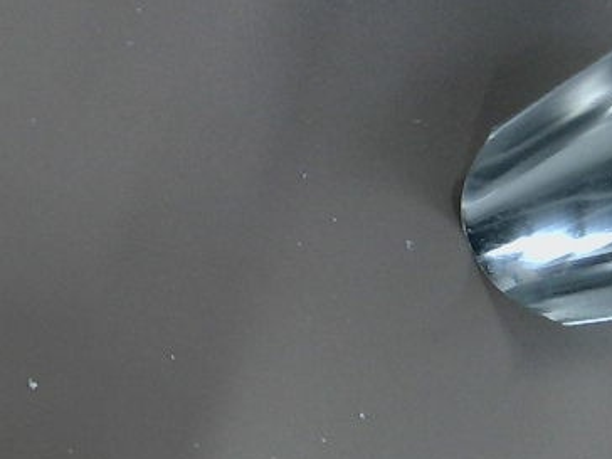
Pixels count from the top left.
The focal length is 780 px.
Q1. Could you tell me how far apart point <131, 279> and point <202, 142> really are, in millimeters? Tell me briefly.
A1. approx 56 mm

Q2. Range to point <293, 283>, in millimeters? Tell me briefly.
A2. Somewhere near 281 mm.

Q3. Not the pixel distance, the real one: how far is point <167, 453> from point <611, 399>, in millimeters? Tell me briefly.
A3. About 160 mm.

